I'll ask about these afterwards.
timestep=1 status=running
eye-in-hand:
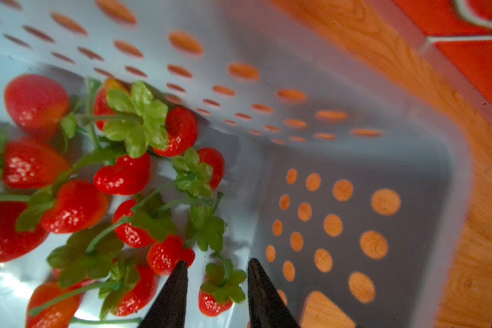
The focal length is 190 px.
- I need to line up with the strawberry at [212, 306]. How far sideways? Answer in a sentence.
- The left/right displacement of the strawberry at [212, 306] relative to the tool tip is 0.4cm left.
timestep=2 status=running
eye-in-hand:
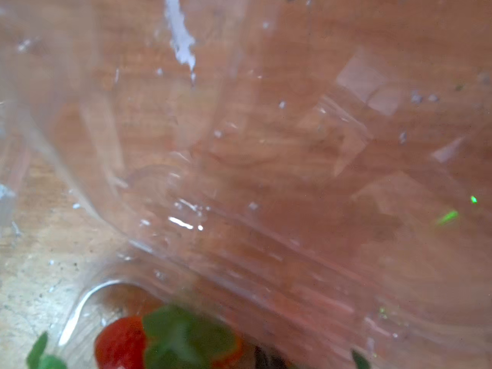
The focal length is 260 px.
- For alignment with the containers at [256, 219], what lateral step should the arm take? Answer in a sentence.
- With respect to the gripper tips, the lateral displacement of the containers at [256, 219] is 1.3cm right.
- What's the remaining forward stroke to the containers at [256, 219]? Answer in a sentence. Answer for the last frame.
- Measured along the approach axis, the fingertips are short of the containers at [256, 219] by 2.5cm.
